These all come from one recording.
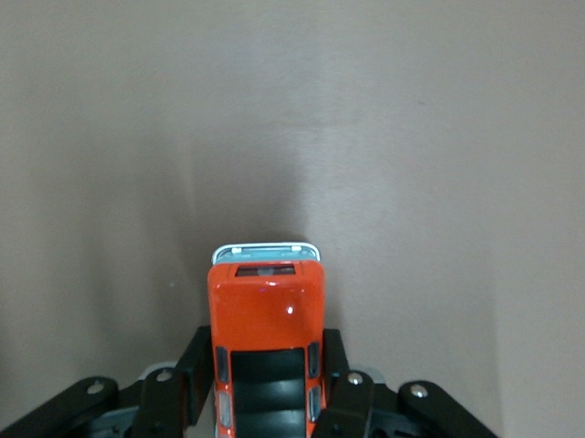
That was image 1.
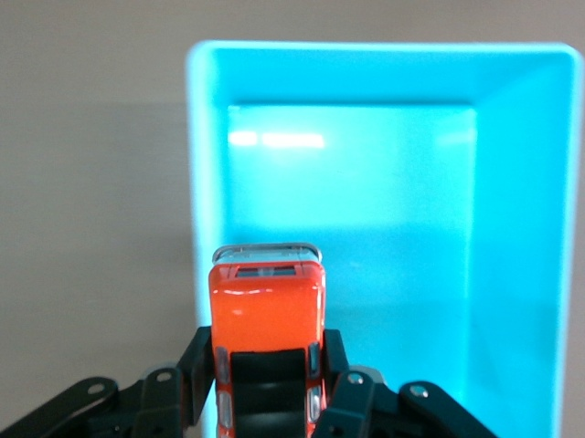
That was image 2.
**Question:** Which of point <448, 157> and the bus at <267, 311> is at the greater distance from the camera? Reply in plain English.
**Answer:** Of the pair point <448, 157> and the bus at <267, 311>, the one farther out is point <448, 157>.

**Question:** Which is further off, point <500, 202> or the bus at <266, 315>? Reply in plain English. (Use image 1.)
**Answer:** Between point <500, 202> and the bus at <266, 315>, the object deeper in the scene is point <500, 202>.

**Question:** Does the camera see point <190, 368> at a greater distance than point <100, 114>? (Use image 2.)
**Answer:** no

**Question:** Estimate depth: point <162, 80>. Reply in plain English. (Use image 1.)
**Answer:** The estimated depth of point <162, 80> from the camera is 0.165 m.

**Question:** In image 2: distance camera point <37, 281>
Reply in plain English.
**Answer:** Point <37, 281> lies at roughly 0.305 m from the camera.

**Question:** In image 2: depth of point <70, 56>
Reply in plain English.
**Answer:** Looking through the camera, point <70, 56> is about 0.295 m away.

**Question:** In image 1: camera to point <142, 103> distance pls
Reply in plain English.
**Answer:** The camera depth at point <142, 103> is 0.165 m.

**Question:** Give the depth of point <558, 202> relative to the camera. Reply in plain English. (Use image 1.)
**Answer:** In camera coordinates, point <558, 202> has a depth of 0.196 m.

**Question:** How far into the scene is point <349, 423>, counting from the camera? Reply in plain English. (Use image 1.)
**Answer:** Point <349, 423> sits 0.089 m from the camera.

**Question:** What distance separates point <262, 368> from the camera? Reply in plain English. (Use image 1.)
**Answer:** Point <262, 368> lies at roughly 0.135 m from the camera.

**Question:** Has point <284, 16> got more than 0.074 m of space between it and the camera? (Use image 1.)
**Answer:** yes

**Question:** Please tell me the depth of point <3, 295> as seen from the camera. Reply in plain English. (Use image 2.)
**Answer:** The estimated depth of point <3, 295> from the camera is 0.304 m.

